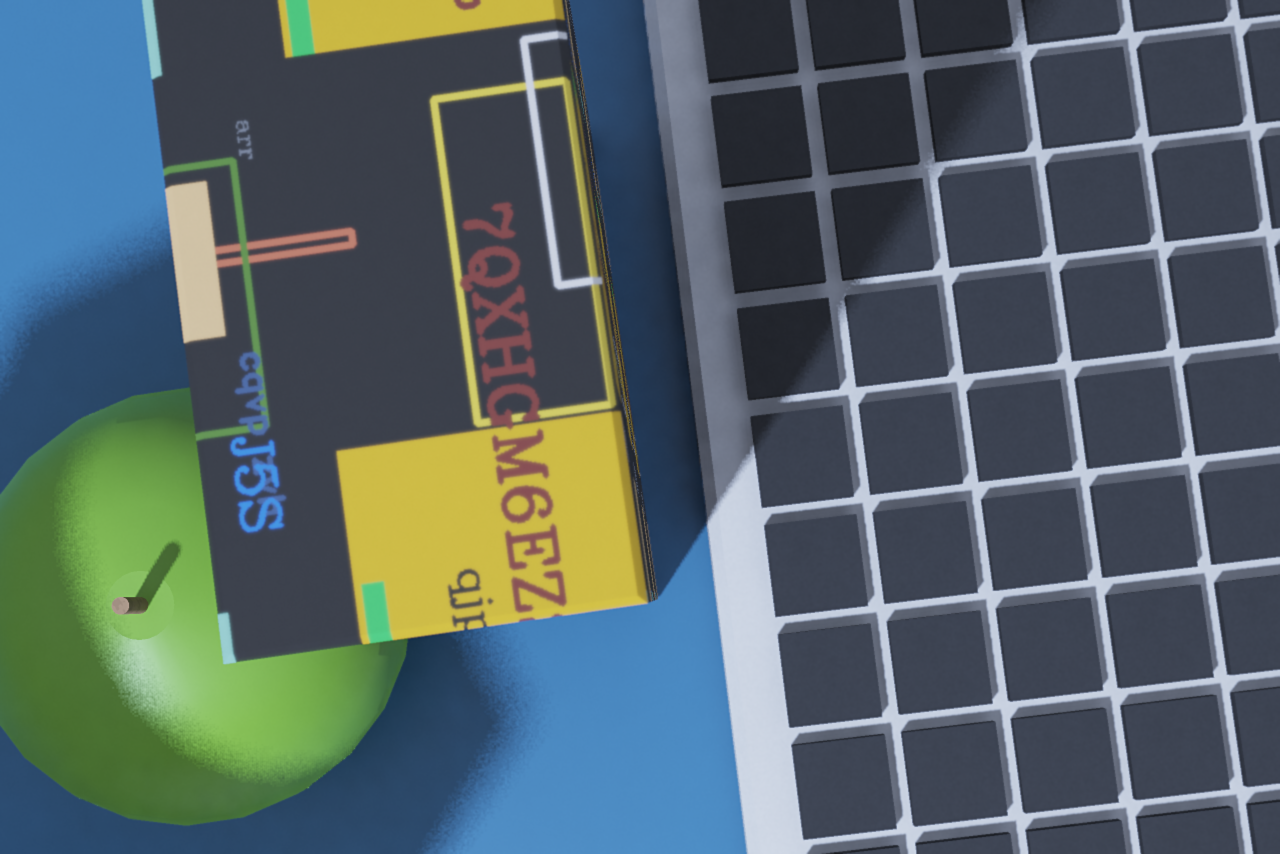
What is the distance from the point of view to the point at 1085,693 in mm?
332

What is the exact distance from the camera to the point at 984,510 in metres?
0.332

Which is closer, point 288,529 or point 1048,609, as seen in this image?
point 288,529

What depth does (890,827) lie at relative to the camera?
1.073 ft

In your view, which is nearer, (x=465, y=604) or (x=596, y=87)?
(x=465, y=604)

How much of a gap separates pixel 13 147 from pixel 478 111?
0.682ft

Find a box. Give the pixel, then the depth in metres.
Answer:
[395,318], 0.176 metres

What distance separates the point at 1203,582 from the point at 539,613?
192 millimetres

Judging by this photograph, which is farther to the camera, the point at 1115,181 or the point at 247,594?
the point at 1115,181

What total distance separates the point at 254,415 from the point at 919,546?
17.8 centimetres

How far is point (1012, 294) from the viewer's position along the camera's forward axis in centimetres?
33.5

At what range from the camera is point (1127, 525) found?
33.1cm

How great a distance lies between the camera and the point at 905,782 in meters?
0.331

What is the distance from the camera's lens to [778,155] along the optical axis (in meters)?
0.338

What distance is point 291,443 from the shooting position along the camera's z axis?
17.5 centimetres

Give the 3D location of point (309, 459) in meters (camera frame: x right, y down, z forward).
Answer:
(-0.030, 0.003, 0.175)

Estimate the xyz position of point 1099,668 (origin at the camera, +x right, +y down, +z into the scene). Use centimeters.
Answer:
(7.9, 4.1, 32.9)

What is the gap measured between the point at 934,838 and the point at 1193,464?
0.259 feet
